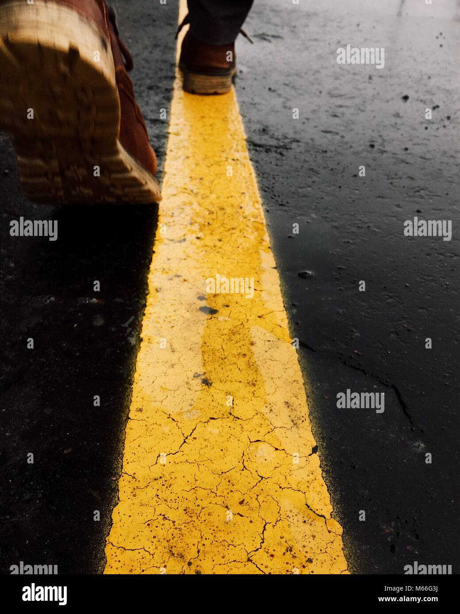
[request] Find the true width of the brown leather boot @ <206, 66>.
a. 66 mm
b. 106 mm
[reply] b
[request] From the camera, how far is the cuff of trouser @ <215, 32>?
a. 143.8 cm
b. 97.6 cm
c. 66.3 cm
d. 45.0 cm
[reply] b
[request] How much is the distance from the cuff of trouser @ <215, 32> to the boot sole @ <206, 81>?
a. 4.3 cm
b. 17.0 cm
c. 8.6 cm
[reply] c
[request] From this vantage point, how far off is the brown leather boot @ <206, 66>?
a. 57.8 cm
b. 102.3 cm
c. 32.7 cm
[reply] b
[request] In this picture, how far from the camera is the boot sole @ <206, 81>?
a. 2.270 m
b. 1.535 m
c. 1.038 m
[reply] c
